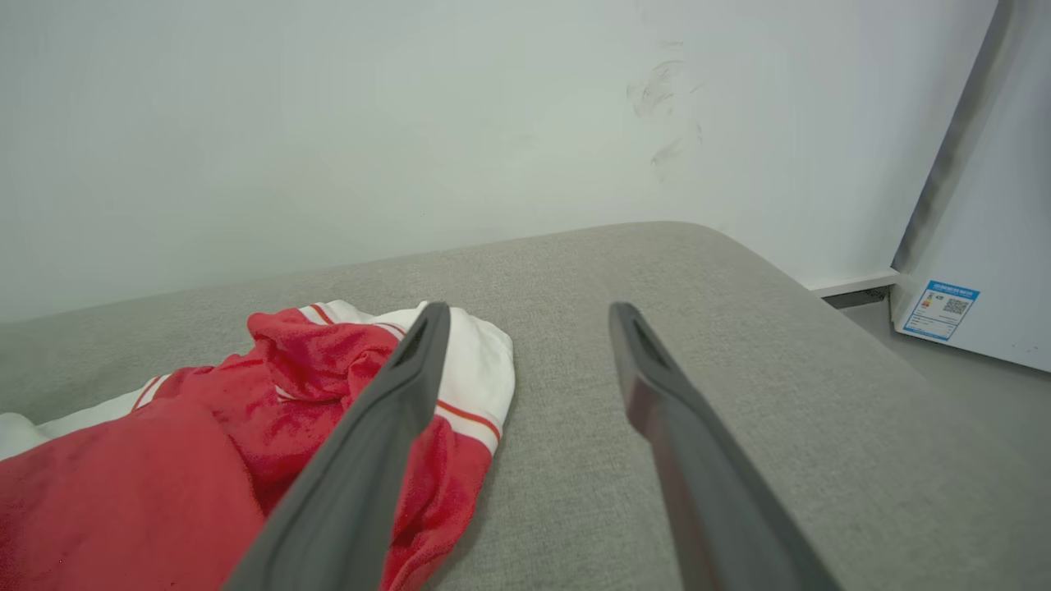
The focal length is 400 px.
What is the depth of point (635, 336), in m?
0.093
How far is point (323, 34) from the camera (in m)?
0.451
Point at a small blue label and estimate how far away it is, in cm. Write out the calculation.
Location: (941, 311)
Opposite edges: (923, 337), (955, 286)
Apparent span = sqrt((955 - 923)^2 + (337 - 286)^2) = 60 px
Physical span ≈ 10.1 cm
Distance = focal length * physical span / apparent span = 400 * 10.1 / 60 = 67.3 cm
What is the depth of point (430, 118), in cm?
51.6
